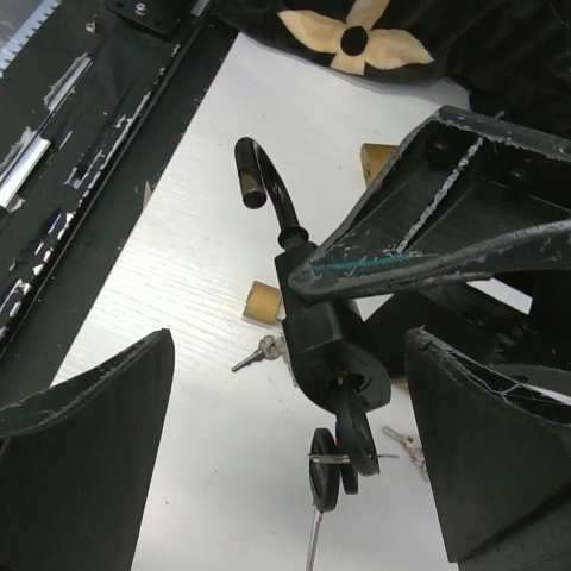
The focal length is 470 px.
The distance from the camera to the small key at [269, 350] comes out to 14.7 inches.
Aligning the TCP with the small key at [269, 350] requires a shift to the left.
